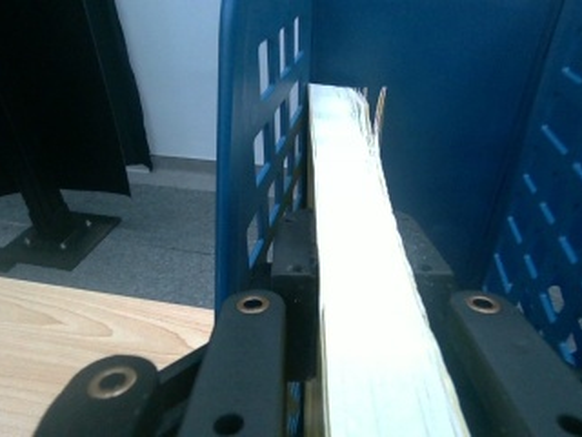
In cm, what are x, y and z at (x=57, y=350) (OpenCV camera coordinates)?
(-18.9, 10.7, 32.8)

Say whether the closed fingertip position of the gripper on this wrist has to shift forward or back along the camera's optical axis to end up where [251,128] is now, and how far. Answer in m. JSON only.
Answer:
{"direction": "back", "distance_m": 0.040}

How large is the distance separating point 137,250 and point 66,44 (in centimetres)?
67.7

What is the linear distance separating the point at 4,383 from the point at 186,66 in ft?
4.924

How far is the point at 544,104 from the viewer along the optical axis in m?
0.112

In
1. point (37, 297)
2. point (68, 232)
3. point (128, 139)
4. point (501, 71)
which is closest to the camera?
point (501, 71)

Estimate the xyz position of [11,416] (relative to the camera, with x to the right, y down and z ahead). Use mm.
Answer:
(-194, 138, 284)

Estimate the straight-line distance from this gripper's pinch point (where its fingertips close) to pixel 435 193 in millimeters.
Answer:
73

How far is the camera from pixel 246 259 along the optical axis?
78 millimetres

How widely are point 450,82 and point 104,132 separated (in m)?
1.297

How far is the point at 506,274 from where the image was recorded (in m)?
0.137

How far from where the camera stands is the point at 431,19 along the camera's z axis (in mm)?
133

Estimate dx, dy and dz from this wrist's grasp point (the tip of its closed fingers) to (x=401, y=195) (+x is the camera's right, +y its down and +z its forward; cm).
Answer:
(3.3, -1.6, 5.7)

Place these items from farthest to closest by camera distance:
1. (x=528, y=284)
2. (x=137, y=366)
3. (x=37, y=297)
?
(x=37, y=297)
(x=528, y=284)
(x=137, y=366)

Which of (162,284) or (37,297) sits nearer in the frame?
(37,297)

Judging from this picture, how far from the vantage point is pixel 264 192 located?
3.36 inches

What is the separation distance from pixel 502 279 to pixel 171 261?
133.8cm

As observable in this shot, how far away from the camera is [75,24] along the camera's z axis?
108.9 centimetres

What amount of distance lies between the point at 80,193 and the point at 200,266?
0.767 meters

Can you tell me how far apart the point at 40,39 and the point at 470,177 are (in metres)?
1.316

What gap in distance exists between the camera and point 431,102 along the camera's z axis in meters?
0.146

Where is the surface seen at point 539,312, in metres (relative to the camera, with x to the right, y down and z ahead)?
(0.061, 0.023, 0.094)

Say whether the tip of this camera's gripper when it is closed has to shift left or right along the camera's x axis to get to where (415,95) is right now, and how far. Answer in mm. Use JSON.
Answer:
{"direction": "right", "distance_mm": 33}

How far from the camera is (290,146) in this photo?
0.354 ft

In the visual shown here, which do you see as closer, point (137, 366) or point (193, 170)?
point (137, 366)

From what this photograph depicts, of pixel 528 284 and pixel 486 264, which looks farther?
pixel 486 264

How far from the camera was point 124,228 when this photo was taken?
1.540 m
